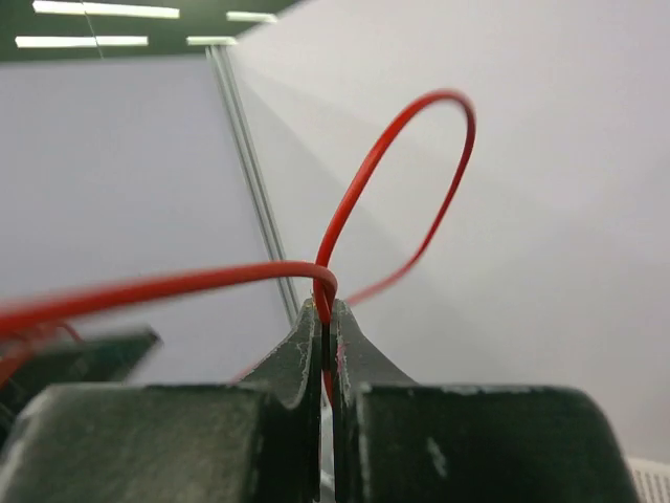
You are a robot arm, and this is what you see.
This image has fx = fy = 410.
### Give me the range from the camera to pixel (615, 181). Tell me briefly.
The depth of pixel (615, 181) is 538mm.

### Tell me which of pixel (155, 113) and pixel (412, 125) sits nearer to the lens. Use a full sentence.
Pixel (155, 113) and pixel (412, 125) differ in depth, and the closer of them is pixel (412, 125).

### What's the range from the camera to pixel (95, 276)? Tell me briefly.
The picture puts pixel (95, 276) at a depth of 734mm.

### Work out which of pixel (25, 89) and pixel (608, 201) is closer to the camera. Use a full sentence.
Comparing pixel (25, 89) and pixel (608, 201), the smaller distance from the camera belongs to pixel (608, 201).

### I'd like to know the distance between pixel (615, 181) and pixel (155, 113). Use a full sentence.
A straight line from pixel (615, 181) to pixel (155, 113) would be 800mm long.

